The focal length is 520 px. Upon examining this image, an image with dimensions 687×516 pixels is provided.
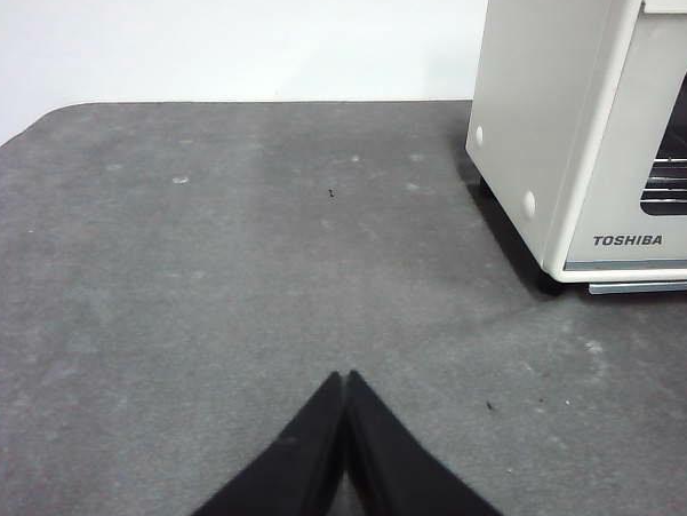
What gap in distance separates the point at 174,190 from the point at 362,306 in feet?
0.770

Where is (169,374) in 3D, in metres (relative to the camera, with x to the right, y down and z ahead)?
(-0.095, 0.064, 0.285)

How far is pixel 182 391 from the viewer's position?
274 millimetres

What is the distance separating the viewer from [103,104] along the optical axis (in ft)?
2.233

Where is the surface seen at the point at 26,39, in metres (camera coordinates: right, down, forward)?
(-0.382, -0.264, 0.630)

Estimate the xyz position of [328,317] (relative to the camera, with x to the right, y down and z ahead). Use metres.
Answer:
(-0.009, 0.038, 0.327)

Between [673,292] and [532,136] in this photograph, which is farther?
[673,292]

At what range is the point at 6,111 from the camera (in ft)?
2.210

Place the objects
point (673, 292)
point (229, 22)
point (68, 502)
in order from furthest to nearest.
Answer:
point (229, 22) → point (673, 292) → point (68, 502)

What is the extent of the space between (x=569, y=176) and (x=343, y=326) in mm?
155

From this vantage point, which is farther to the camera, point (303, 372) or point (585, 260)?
point (585, 260)

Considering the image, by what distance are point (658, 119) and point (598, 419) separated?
0.154m

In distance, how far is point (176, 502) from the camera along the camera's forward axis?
8.77 inches

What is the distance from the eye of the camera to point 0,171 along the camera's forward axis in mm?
504

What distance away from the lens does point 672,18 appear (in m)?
0.234

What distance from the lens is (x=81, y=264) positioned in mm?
372

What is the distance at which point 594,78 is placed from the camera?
255mm

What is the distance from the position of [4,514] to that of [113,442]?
0.050 metres

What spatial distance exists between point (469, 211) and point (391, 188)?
0.077m

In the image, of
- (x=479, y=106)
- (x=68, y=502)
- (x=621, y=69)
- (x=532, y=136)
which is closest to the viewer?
(x=68, y=502)

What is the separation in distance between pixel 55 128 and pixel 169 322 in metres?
0.409

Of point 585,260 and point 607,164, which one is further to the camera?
point 585,260

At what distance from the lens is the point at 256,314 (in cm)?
32.8
